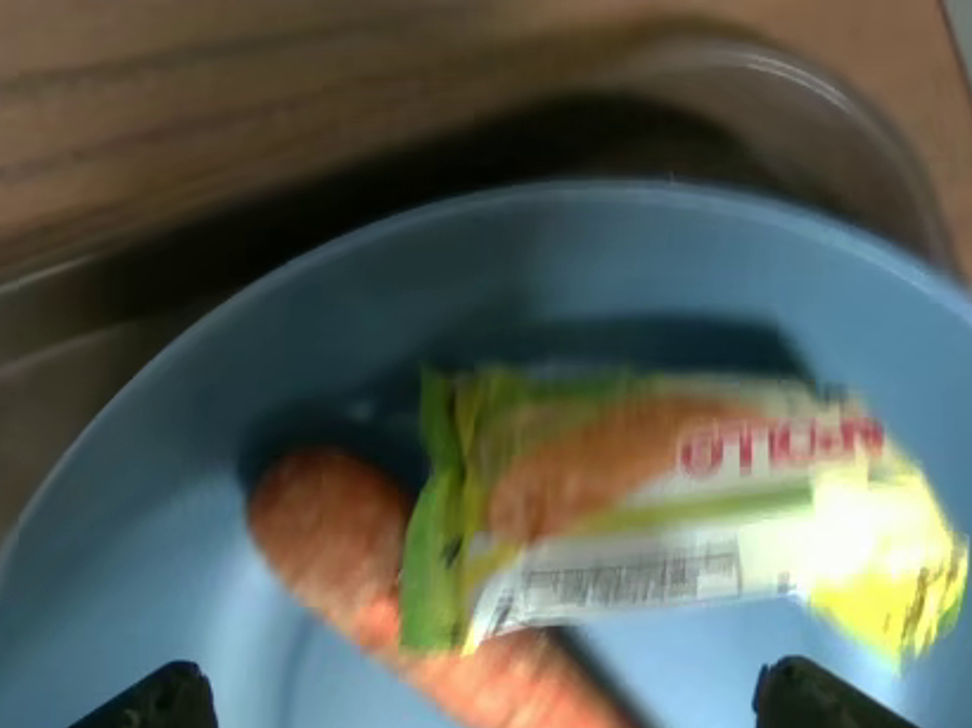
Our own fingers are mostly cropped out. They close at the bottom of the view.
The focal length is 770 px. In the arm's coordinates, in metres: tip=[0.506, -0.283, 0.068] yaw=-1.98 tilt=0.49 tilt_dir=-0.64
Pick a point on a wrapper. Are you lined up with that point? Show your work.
Wrapper: pixel (634, 489)
Where the gripper would land: (449, 634)
Error right in the image ≈ 0.028 m
Error up in the image ≈ 0.025 m
Image right, in the arm's axes = (cos(yaw), sin(yaw)) = (cos(-1.98), sin(-1.98)) = (-0.398, -0.917)
Image up, in the arm's axes = (-sin(yaw), cos(yaw)) = (0.917, -0.398)
Move = error right * image right + error up * image up = 0.028 * (-0.398, -0.917) + 0.025 * (0.917, -0.398) = (0.012, -0.036) m
Goal = tip + move = (0.506, -0.283) + (0.012, -0.036) = (0.518, -0.319) m
Length of the move = sqrt(0.012^2 + (-0.036)^2) = 0.038 m
Lined up (within 0.02 m)? 0.038 >= 0.02, so no
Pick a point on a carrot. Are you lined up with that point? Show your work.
Carrot: pixel (328, 513)
Where the gripper would land: (449, 634)
Error right in the image ≈ -0.020 m
Error up in the image ≈ 0.019 m
Image right, in the arm's axes = (cos(yaw), sin(yaw)) = (cos(-1.98), sin(-1.98)) = (-0.398, -0.917)
Image up, in the arm's axes = (-sin(yaw), cos(yaw)) = (0.917, -0.398)
Move = error right * image right + error up * image up = -0.020 * (-0.398, -0.917) + 0.019 * (0.917, -0.398) = (0.025, 0.011) m
Goal = tip + move = (0.506, -0.283) + (0.025, 0.011) = (0.531, -0.272) m
Length of the move = sqrt(0.025^2 + 0.011^2) = 0.027 m
Lined up (within 0.02 m)? 0.027 >= 0.02, so no
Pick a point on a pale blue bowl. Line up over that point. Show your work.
Pale blue bowl: pixel (650, 273)
Where the gripper would land: (449, 634)
Error right in the image ≈ 0.036 m
Error up in the image ≈ 0.063 m
Image right, in the arm's axes = (cos(yaw), sin(yaw)) = (cos(-1.98), sin(-1.98)) = (-0.398, -0.917)
Image up, in the arm's axes = (-sin(yaw), cos(yaw)) = (0.917, -0.398)
Move = error right * image right + error up * image up = 0.036 * (-0.398, -0.917) + 0.063 * (0.917, -0.398) = (0.043, -0.058) m
Goal = tip + move = (0.506, -0.283) + (0.043, -0.058) = (0.549, -0.341) m
Length of the move = sqrt(0.043^2 + (-0.058)^2) = 0.072 m
Already lined up (within 0.02 m)? 0.072 >= 0.02, so no
